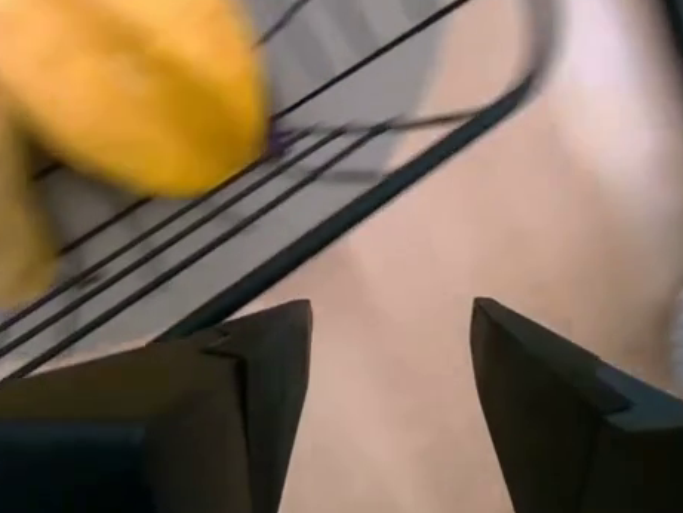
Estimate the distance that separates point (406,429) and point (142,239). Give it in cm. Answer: 15.0 centimetres.
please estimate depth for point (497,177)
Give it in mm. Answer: 242 millimetres.
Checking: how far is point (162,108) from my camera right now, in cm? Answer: 12.6 centimetres.
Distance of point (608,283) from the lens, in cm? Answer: 27.5 centimetres.
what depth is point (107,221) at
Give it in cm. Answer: 18.2 centimetres.
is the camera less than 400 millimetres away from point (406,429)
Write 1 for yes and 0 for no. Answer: 1
